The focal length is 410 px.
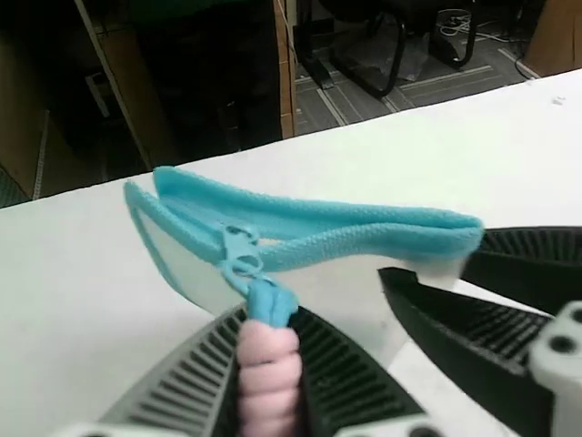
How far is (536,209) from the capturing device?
1.428 ft

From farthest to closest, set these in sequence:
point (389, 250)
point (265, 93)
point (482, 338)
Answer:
1. point (265, 93)
2. point (389, 250)
3. point (482, 338)

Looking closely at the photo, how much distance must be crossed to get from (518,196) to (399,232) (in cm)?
36.5

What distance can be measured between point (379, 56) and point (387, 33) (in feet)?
0.70

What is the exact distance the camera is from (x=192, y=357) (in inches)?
3.84

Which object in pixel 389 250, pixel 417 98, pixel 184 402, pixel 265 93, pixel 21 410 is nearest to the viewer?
pixel 184 402

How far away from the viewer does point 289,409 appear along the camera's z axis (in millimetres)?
93

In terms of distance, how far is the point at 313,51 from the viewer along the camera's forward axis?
2.26 m

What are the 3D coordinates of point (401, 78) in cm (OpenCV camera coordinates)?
(52.1, -66.6, 196.6)

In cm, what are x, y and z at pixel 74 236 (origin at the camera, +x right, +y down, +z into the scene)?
(-23.8, 1.9, 45.0)

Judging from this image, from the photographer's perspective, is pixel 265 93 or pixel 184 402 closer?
pixel 184 402

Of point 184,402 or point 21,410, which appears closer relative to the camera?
point 184,402

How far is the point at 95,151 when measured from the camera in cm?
183.1

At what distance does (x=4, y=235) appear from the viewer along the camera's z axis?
458 millimetres

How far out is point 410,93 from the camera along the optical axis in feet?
6.19

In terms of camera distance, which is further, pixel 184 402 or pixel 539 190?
pixel 539 190

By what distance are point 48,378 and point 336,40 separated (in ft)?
7.49

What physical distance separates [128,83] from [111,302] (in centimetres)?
110.4

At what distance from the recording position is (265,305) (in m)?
0.11

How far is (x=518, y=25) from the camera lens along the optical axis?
2124mm

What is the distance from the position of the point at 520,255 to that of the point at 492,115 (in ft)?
1.55

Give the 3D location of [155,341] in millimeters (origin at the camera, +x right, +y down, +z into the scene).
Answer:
(-119, 107, 359)

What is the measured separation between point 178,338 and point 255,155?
254mm
